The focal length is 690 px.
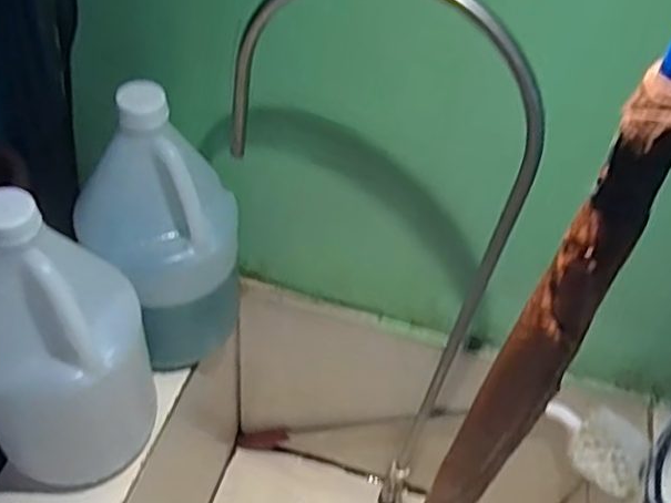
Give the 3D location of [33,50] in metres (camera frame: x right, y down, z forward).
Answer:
(-0.298, -0.196, 0.688)

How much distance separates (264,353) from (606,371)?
0.475 meters

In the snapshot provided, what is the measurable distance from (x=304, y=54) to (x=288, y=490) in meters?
0.682

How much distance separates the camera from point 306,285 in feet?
2.733

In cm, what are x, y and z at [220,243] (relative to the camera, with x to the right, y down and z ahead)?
(-10.8, -0.7, 64.0)

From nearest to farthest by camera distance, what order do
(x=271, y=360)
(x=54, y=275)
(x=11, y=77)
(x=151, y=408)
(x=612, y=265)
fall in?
1. (x=612, y=265)
2. (x=54, y=275)
3. (x=151, y=408)
4. (x=11, y=77)
5. (x=271, y=360)

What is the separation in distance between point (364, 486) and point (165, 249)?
60.5 cm

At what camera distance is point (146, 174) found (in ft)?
1.912

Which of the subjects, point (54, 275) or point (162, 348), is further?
point (162, 348)

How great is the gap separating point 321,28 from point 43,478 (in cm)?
47.0

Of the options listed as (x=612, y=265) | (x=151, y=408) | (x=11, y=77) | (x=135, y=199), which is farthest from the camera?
(x=11, y=77)

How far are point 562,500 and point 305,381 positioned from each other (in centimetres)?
40.8

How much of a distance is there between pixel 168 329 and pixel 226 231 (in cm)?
11.3

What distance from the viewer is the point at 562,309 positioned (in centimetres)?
37.7

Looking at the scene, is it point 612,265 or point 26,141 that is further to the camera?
point 26,141

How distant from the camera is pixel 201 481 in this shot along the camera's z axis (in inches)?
37.45

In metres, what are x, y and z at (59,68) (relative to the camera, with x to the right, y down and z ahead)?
(-0.269, -0.177, 0.679)

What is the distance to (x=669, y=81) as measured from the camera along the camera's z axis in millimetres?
287

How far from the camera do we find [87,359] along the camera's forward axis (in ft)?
1.676

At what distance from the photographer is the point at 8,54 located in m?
0.706

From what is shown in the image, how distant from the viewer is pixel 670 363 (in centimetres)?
73.4

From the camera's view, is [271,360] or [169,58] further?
[271,360]

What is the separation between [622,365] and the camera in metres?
0.761
